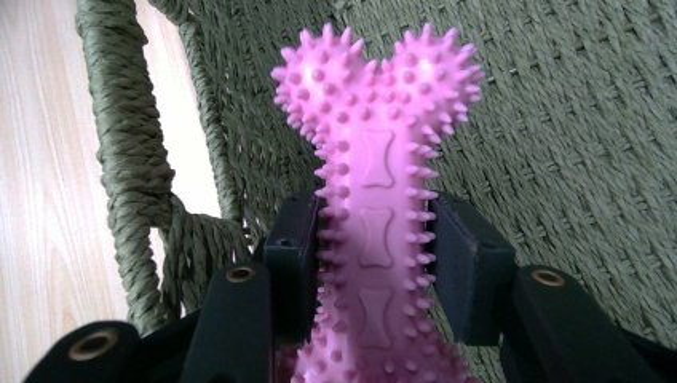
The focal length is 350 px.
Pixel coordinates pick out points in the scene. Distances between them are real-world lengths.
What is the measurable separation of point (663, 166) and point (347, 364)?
0.17m

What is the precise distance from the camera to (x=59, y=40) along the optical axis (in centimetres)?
25.6

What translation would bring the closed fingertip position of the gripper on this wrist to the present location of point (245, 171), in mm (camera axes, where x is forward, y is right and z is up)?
(26, -46, 14)

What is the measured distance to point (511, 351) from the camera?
2.53 inches

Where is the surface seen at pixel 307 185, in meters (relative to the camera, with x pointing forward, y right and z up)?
(0.188, -0.017, 0.003)

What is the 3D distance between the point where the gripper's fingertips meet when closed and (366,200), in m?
0.04

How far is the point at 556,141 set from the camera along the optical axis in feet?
0.53

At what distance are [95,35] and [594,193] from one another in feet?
0.63

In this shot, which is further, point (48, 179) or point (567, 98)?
point (48, 179)

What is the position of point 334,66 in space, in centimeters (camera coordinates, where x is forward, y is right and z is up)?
(7.7, -0.1, 2.8)

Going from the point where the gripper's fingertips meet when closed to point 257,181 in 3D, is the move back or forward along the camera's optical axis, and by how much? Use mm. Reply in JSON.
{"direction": "forward", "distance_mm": 37}

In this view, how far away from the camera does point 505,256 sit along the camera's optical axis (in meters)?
0.07

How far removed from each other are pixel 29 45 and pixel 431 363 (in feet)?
1.15

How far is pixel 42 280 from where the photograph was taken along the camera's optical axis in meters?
0.23

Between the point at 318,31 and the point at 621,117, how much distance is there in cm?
15.7

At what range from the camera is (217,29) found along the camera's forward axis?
16.9 centimetres

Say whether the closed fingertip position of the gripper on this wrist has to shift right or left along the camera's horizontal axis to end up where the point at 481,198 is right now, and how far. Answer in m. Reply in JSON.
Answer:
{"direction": "right", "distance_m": 0.060}

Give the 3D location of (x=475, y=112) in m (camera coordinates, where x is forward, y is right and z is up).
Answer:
(0.172, 0.068, 0.039)

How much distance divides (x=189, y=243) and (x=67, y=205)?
0.690 feet

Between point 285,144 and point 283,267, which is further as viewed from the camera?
point 285,144

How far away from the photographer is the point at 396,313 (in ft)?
0.25

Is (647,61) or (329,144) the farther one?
(647,61)

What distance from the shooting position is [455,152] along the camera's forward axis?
0.563ft

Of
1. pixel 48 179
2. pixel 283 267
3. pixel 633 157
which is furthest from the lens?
pixel 48 179

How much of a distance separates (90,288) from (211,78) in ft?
0.58

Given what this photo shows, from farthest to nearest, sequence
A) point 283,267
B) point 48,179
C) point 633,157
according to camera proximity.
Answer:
point 48,179 > point 633,157 > point 283,267

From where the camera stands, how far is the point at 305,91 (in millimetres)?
79
